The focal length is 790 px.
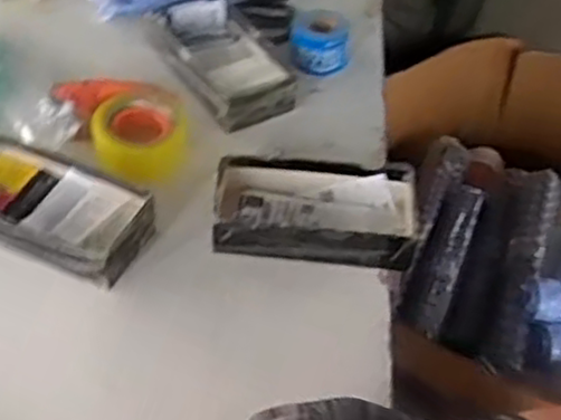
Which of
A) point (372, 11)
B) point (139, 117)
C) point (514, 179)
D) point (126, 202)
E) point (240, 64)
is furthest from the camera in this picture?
point (514, 179)

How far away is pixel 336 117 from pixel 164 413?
47.4cm

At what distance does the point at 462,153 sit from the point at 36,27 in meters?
0.931

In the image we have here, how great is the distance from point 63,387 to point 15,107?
403 millimetres

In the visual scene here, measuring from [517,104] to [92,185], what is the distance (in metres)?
1.152

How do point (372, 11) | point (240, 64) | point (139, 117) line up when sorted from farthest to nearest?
point (372, 11) → point (240, 64) → point (139, 117)

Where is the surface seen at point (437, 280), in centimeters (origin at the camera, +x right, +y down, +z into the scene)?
(24.9, 11.3, 126.3)

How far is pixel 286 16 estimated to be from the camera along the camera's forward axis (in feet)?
3.949

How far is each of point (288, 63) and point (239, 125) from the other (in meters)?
0.154

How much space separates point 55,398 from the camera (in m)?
0.731

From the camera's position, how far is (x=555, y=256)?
1315mm

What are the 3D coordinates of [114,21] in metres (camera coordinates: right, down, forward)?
(-0.245, -0.278, 1.156)

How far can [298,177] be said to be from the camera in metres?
0.899

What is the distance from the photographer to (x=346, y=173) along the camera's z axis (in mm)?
897

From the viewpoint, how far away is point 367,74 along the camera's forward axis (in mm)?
1117

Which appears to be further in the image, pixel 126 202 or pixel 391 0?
pixel 391 0

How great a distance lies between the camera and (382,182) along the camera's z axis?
89.5cm

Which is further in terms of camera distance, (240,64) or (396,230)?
(240,64)

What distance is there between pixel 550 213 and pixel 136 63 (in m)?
0.750

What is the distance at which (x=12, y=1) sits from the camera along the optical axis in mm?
1227

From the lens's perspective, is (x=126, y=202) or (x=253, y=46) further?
(x=253, y=46)

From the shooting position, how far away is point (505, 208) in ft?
4.734

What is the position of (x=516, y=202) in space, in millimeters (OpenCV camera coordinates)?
(427, -13, 1444)
